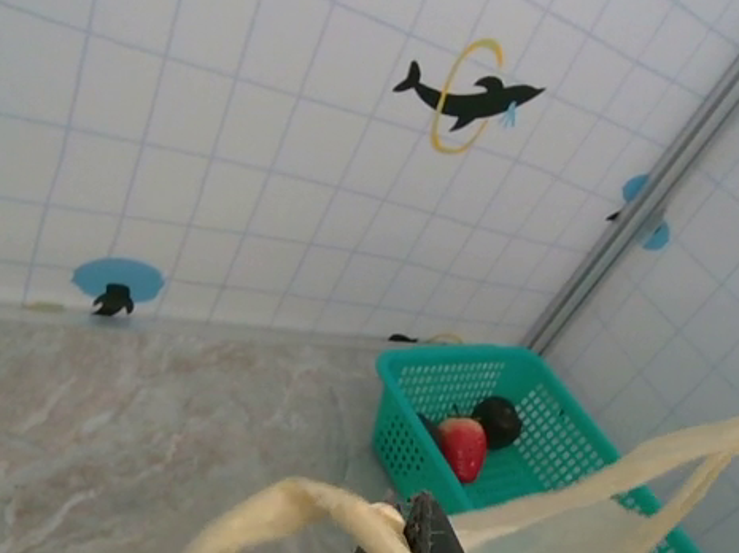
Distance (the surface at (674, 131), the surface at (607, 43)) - 20 cm
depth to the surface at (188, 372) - 65 cm
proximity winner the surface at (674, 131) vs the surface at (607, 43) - the surface at (607, 43)
